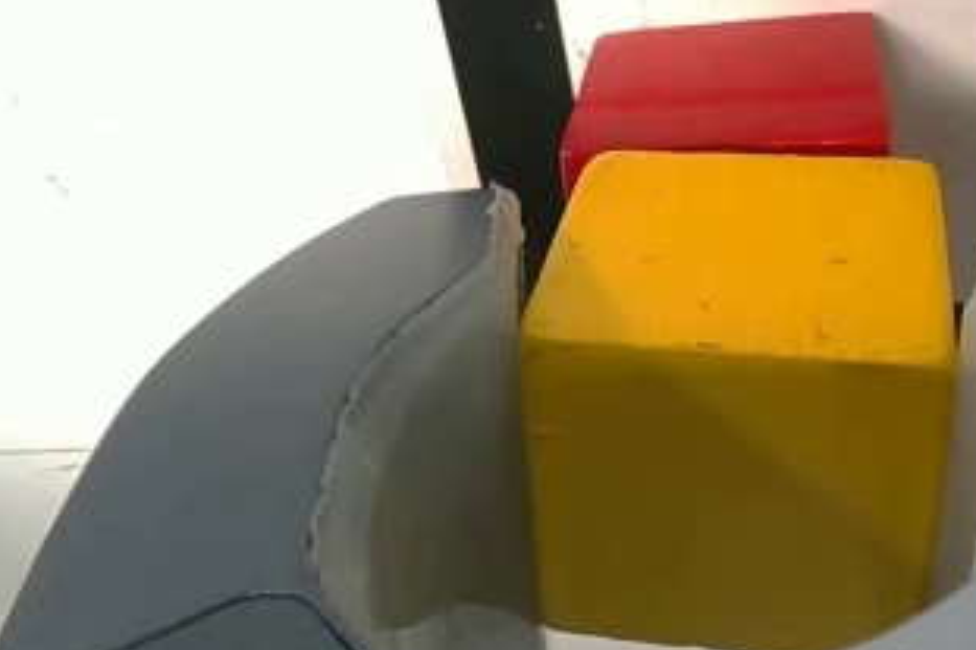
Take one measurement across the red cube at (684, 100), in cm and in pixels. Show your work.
Physical size ≈ 3.9 cm
Endpoints: (573, 114), (882, 77)
Apparent size = sqrt((882 - 573)^2 + (114 - 77)^2) = 311 px
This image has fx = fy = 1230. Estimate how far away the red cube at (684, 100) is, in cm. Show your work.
Distance = focal length * physical size / apparent size = 1230 * 3.9 / 311 = 15.4 cm
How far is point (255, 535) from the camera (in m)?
0.079
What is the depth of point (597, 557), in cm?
11.9
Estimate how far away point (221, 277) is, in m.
0.223
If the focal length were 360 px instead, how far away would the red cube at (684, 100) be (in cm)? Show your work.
Distance = focal length * physical size / apparent size = 360 * 3.9 / 311 = 4.5 cm
